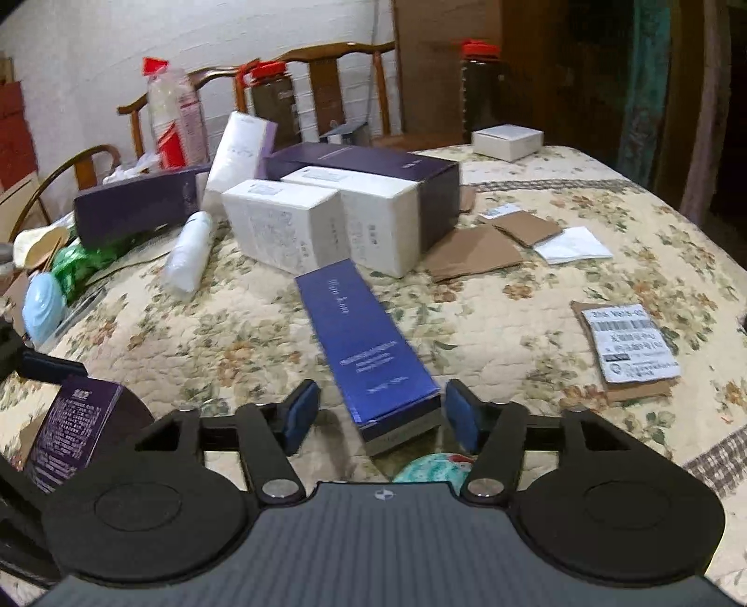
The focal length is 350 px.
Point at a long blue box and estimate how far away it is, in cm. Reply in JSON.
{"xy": [369, 341], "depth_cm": 13.3}
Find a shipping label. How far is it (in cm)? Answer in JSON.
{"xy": [630, 350], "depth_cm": 16.1}
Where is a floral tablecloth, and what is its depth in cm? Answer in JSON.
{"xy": [513, 298], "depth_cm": 21.3}
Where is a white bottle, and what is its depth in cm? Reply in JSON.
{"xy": [189, 254], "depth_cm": 24.9}
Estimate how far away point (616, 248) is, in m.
0.247
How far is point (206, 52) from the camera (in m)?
0.942
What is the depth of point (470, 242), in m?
0.260
